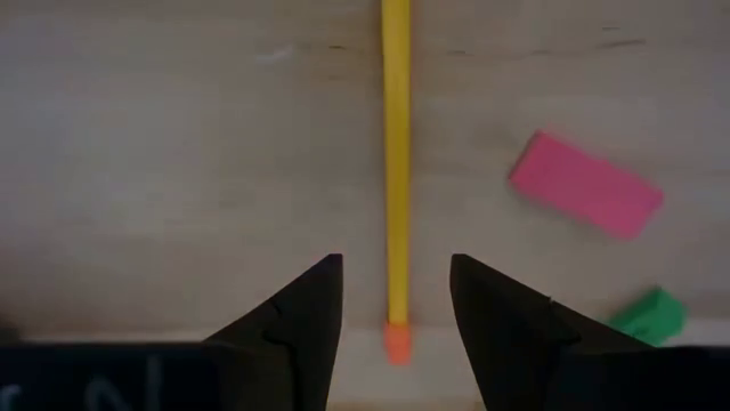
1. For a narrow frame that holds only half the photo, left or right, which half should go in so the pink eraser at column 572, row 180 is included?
right
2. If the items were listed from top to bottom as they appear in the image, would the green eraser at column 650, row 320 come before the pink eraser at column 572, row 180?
no
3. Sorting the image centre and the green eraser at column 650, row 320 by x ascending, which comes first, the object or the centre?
the centre
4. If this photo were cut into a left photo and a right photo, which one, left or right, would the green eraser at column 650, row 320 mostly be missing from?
left
